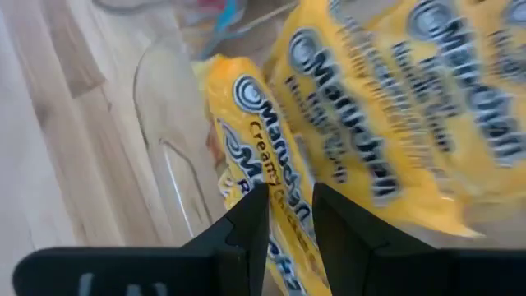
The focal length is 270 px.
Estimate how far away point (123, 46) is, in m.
0.26
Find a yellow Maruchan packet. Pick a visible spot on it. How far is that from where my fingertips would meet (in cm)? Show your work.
Where the fingertips would meet: pixel (293, 196), depth ≈ 10.9 cm
Yellow Maruchan packet: pixel (255, 135), depth ≈ 11.1 cm
Ahead = object depth - fingertip depth = 11.1 - 10.9 = 0.2 cm
Right of the fingertips ≈ -1.6 cm
Down from the fingertips ≈ -2.5 cm
Total distance = √(ahead² + right² + down²) = √(0.2² + (-1.6)² + (-2.5)²) = 3.0 cm
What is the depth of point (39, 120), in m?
0.27
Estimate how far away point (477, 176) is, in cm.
12.9
